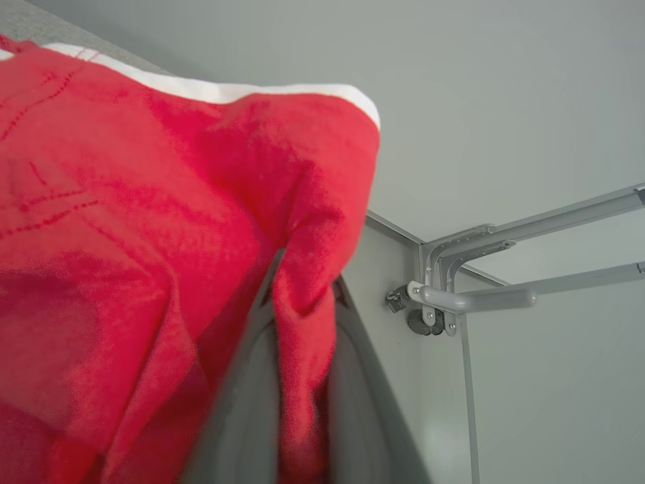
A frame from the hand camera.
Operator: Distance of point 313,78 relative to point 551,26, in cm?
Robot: About 31 cm, straight-line.
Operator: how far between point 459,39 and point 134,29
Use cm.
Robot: roughly 43 cm
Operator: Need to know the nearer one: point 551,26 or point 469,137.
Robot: Point 551,26 is closer to the camera.
